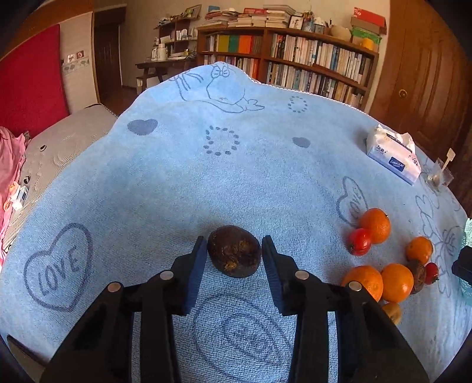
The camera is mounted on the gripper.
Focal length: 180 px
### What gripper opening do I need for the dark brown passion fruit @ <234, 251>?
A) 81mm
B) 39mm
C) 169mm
B

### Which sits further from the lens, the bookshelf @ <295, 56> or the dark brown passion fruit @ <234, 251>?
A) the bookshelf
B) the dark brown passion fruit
A

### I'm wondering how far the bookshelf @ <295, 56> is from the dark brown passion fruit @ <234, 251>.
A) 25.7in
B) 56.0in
B

